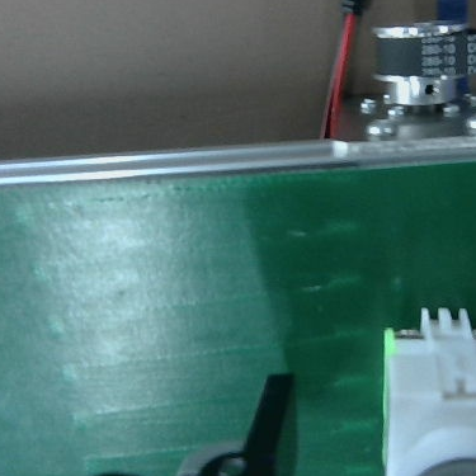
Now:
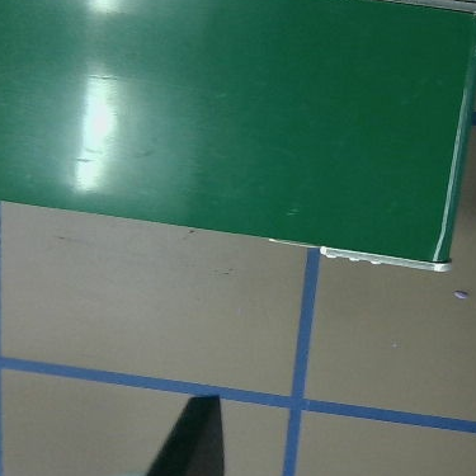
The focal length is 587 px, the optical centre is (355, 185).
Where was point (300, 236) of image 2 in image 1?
out of view
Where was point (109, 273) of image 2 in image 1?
out of view
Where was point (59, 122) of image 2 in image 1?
out of view
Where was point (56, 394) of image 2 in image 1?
out of view
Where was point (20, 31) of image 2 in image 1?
out of view
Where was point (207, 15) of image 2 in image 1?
[223, 243]
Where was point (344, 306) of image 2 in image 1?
out of view
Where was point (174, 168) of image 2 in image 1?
out of view
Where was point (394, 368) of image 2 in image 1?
out of view
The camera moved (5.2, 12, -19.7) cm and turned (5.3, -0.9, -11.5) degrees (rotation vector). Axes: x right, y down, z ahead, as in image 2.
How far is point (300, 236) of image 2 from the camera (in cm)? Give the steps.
Match in image 1: out of view, so can't triangulate
Depth by eye ≈ 36.3 cm
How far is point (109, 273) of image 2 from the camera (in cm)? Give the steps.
Match in image 1: out of view, so can't triangulate
Depth by eye ≈ 44.9 cm
